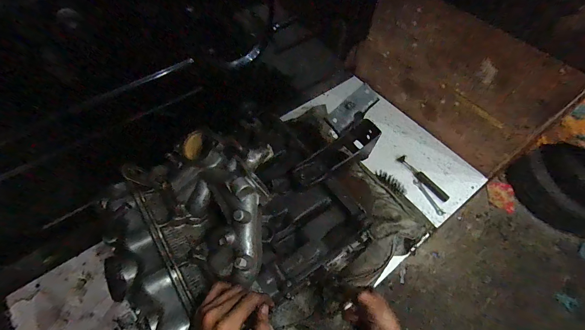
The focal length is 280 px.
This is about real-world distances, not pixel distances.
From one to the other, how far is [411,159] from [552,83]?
14.30 inches

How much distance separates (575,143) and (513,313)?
81.3 centimetres

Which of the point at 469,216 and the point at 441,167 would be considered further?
the point at 469,216

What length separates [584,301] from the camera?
1.261 meters

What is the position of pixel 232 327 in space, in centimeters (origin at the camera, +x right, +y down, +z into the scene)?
(-6.6, 17.9, 31.0)

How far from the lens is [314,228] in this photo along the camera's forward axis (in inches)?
19.86

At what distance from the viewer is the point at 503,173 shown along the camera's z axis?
1516 millimetres

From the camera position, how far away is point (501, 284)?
1299 millimetres

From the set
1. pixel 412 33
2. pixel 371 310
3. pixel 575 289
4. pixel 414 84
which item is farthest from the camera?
pixel 575 289

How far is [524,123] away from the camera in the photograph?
0.666m

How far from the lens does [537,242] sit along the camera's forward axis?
1.411m

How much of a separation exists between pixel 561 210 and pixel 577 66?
3.937ft

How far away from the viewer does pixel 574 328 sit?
1226 mm

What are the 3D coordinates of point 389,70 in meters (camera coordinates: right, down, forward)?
(0.313, -0.303, 0.906)

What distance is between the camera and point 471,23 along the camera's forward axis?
659 mm

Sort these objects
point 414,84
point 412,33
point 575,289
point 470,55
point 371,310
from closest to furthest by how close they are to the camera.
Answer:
point 371,310 < point 470,55 < point 412,33 < point 414,84 < point 575,289

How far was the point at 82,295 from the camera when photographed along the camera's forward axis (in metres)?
0.644

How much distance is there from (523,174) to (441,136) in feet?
3.033

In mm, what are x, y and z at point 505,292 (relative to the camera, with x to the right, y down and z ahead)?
(990, 591, 1306)

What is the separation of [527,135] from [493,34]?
0.255m

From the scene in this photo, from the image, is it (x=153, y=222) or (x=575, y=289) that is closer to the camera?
(x=153, y=222)

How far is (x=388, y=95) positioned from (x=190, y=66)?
649 mm
